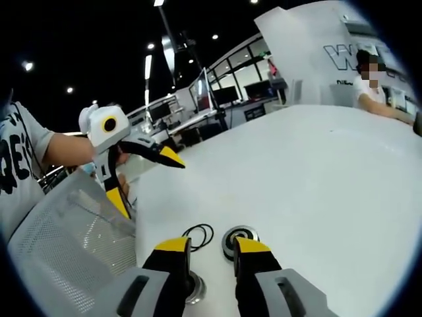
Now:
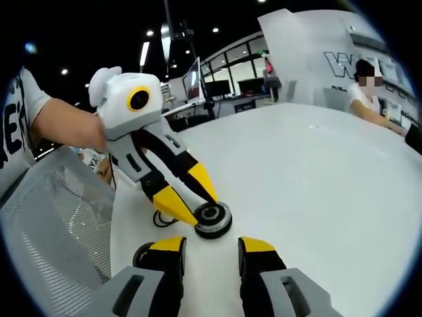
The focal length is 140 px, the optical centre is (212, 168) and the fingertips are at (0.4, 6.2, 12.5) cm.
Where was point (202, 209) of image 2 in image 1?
[230, 234]
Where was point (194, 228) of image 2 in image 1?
[222, 252]
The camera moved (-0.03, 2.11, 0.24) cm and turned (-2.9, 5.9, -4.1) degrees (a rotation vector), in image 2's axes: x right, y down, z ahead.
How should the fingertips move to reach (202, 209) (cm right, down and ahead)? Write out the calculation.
Match in image 1: (230, 234)
Lens distortion: too large to triangulate
Depth ≈ 14.9 cm
Right of the camera ≈ -1.1 cm
Down from the camera ≈ 4.6 cm
Offset = (right, down, depth) − fingertips = (-1.1, 4.6, 14.9) − (0.4, 6.2, 12.5) = (-1.5, -1.6, 2.4) cm
Between the fingers? no
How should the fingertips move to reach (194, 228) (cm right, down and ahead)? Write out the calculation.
Match in image 1: (222, 252)
Lens distortion: too large to triangulate
Depth ≈ 14.1 cm
Right of the camera ≈ -2.0 cm
Down from the camera ≈ 6.5 cm
Offset = (right, down, depth) − fingertips = (-2.0, 6.5, 14.1) − (0.4, 6.2, 12.5) = (-2.4, 0.3, 1.6) cm
Between the fingers? no
